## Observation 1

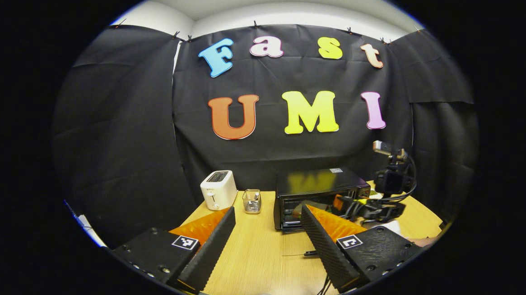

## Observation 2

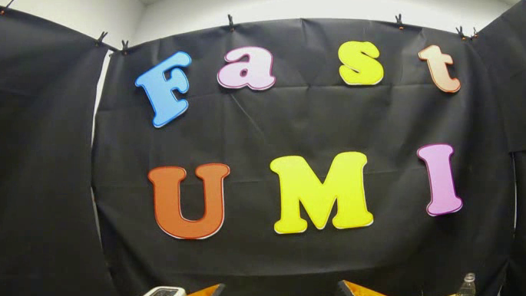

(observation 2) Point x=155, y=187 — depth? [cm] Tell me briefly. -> Point x=155, y=187 appears at a camera distance of 78.9 cm.
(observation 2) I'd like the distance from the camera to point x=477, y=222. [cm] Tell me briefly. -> Along the camera's viewing axis, point x=477, y=222 is 59.3 cm out.
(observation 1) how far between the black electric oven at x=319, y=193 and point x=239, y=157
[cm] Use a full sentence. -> The direct distance between the black electric oven at x=319, y=193 and point x=239, y=157 works out to 53.5 cm.
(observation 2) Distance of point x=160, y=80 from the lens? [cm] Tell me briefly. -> Measured from the camera, point x=160, y=80 is 90.1 cm away.
